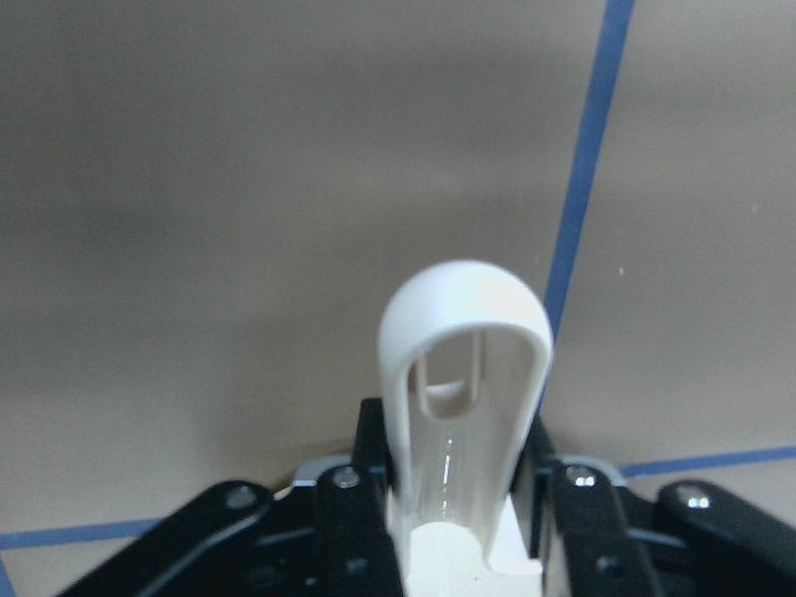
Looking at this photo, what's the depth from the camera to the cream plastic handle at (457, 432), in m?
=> 0.160m
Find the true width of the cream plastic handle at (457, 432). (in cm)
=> 3.5cm
